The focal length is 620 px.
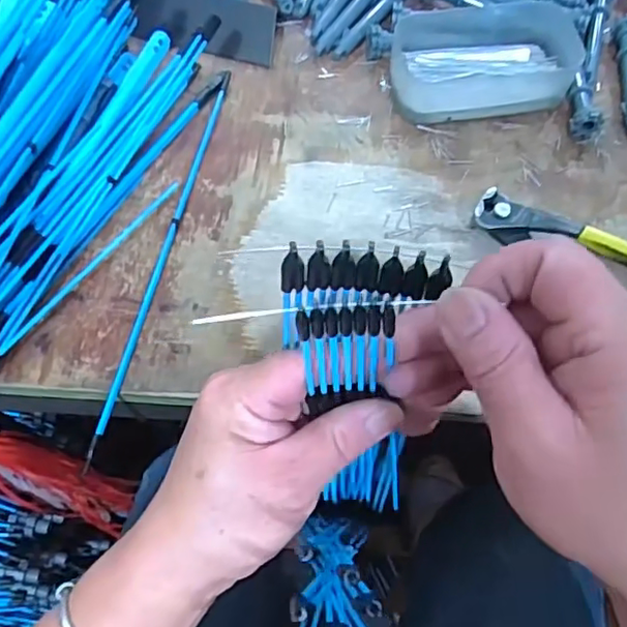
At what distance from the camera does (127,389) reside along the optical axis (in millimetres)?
332

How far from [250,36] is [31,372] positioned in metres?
0.260

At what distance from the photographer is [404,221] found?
382 mm

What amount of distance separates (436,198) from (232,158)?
13.1 cm

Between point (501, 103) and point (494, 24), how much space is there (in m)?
0.063

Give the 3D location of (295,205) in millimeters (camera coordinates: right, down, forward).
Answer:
(-11, -67, 384)

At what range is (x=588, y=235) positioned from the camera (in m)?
0.365

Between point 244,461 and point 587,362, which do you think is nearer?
point 587,362

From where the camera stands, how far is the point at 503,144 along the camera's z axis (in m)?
0.410

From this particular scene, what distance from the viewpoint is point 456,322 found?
0.184m

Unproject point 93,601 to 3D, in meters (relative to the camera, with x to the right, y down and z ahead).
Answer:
(-0.082, 0.108, 0.237)

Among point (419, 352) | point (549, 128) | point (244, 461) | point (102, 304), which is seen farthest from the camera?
point (549, 128)

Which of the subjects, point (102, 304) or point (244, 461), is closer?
point (244, 461)

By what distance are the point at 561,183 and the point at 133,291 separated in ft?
0.899

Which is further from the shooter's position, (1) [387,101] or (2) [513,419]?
(1) [387,101]

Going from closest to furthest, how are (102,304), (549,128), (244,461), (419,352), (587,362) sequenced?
(587,362), (419,352), (244,461), (102,304), (549,128)

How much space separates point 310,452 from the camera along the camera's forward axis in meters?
0.233

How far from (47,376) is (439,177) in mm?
258

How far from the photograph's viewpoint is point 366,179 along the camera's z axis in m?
0.394

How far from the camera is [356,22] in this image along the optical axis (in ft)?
1.447

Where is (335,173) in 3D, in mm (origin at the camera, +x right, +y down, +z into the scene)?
(14, -89, 396)

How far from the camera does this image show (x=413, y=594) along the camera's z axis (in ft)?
1.419

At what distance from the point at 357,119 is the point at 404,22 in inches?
2.73
